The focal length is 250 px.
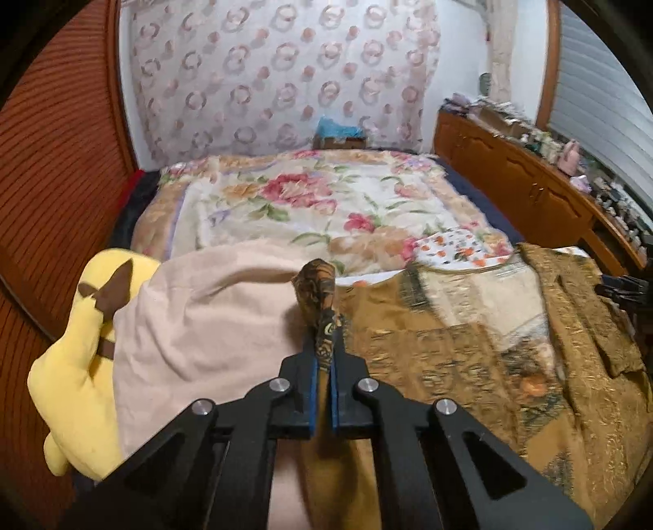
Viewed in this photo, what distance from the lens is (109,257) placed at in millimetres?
288

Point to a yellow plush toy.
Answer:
[82,347]

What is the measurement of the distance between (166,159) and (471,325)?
6.944 ft

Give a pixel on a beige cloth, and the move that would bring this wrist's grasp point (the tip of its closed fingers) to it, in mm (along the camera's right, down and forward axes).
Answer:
(196, 318), offset (-84, -4, 18)

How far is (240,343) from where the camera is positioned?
0.139 meters

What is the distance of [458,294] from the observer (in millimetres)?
217

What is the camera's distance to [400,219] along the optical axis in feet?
2.563

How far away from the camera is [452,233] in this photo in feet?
2.402

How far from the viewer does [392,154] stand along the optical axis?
120.0cm

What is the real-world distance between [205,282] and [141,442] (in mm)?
122

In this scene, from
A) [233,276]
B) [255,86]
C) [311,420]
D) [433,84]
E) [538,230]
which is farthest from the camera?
[433,84]

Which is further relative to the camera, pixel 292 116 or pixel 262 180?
pixel 292 116

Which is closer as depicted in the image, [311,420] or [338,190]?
[311,420]

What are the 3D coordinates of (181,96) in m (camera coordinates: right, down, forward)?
(-1.002, -1.232, 1.227)

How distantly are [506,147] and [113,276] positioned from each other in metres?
1.906

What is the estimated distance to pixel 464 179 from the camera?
110.2 centimetres

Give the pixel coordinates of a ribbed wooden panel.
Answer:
[53, 163]

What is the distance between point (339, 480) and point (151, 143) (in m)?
2.153

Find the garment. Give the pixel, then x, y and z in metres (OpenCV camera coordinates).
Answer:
(489, 351), at (0.141, 0.069, 0.173)

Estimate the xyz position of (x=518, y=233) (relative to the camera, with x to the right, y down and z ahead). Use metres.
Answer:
(0.795, -0.152, 0.794)

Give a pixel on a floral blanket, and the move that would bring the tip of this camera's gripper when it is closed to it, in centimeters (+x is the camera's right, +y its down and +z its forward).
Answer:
[318, 204], offset (-1.8, -26.3, 70.6)

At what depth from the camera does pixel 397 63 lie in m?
1.344
